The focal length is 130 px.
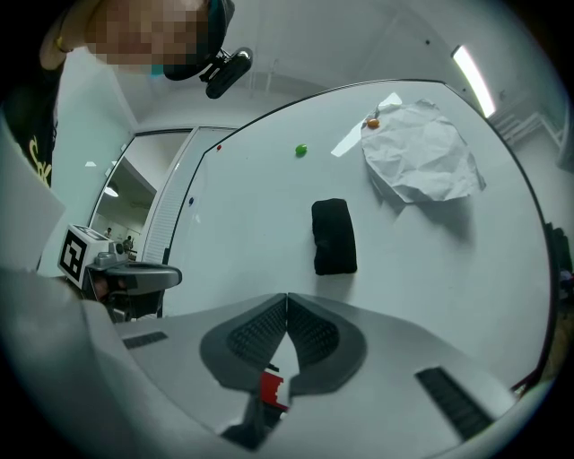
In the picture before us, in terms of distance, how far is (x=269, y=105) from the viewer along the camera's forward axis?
4.352 feet

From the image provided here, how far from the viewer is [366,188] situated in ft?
0.70

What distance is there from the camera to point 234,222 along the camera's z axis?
33.3cm

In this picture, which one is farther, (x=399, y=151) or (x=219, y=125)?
(x=219, y=125)

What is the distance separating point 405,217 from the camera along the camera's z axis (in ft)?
0.56

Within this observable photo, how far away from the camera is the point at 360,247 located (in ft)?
0.63

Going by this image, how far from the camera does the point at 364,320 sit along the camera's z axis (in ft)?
0.52

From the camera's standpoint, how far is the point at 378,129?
0.23 metres

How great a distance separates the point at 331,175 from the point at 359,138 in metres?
0.12

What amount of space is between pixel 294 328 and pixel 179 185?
1.16m

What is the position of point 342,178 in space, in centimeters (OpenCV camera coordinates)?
(10.3, -9.5, 23.9)

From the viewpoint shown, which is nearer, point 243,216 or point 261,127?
point 243,216

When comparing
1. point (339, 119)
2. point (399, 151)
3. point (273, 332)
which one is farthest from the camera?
point (339, 119)

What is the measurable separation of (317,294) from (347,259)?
0.260ft

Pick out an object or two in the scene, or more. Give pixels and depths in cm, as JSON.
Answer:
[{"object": "eraser", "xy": [334, 237], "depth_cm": 17.4}]

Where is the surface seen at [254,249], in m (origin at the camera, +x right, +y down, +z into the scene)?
(-0.072, 0.044, 0.280)

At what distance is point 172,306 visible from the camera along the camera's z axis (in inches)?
14.98

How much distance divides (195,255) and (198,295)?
12.3 cm
